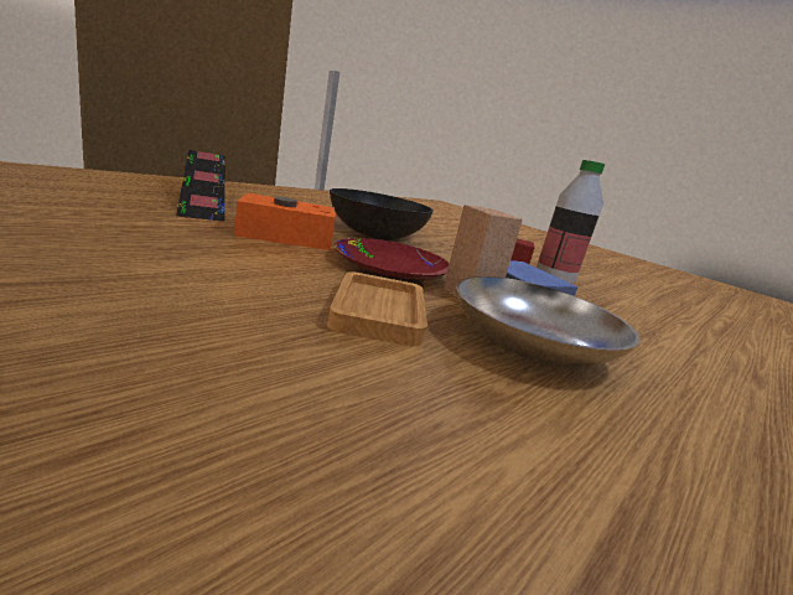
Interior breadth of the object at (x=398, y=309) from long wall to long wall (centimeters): 5.9 cm
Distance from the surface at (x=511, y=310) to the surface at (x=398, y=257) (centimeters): 18.0 cm
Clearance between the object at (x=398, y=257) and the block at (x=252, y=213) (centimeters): 0.9 cm
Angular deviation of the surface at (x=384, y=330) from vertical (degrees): 1 deg
